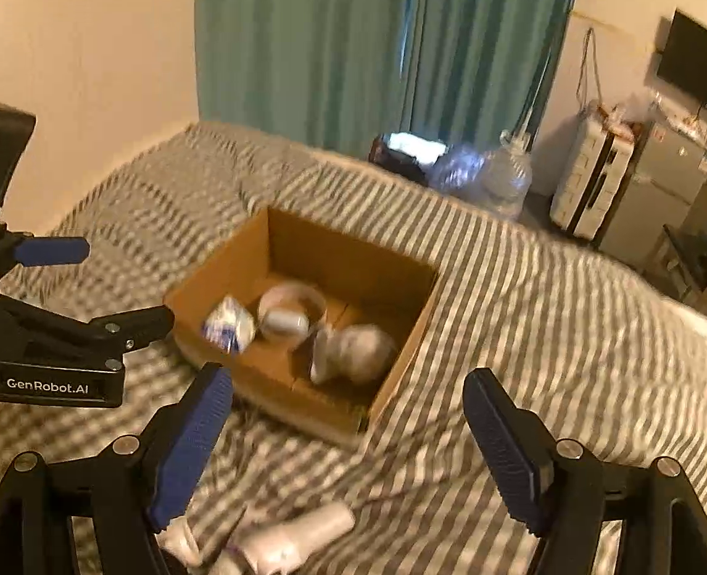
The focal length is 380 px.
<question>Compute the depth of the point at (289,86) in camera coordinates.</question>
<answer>130.6 cm</answer>
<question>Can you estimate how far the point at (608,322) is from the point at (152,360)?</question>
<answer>51.8 cm</answer>
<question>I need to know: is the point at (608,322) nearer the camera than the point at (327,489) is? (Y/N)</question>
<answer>N</answer>
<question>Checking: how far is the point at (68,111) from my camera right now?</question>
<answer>54.2 cm</answer>
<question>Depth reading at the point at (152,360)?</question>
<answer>35.3 cm</answer>
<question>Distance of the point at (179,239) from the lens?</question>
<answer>47.8 cm</answer>
